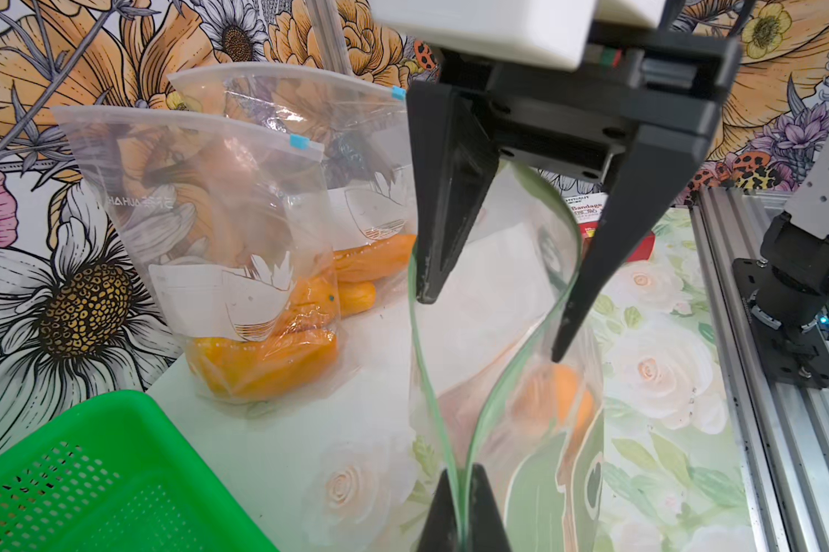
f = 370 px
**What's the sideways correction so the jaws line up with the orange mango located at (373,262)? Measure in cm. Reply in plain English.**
Should be 12.8cm left.

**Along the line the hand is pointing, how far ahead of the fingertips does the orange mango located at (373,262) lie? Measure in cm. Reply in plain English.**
Around 40.3cm forward.

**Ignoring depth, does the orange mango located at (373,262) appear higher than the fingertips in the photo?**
Yes.

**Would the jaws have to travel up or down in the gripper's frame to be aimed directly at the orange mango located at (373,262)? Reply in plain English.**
It's down.

